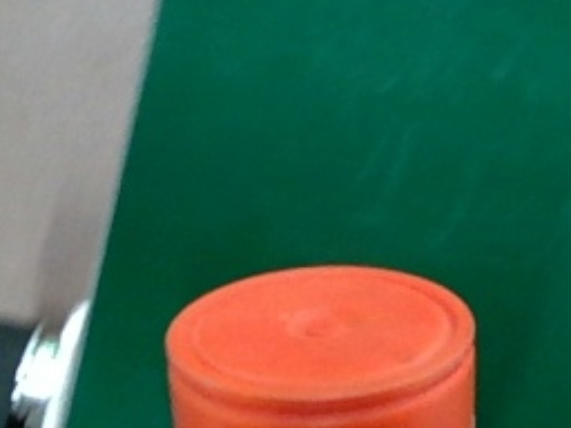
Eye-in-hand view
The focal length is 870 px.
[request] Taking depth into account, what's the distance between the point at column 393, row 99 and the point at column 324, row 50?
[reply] 0.017 m
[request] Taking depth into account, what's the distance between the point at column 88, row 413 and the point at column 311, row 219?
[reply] 0.057 m
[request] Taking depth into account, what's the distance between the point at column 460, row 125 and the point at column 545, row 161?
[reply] 0.019 m
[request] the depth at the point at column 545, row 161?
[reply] 0.172 m
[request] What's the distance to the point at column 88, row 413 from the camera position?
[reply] 0.174 m
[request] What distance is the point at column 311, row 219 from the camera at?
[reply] 0.172 m
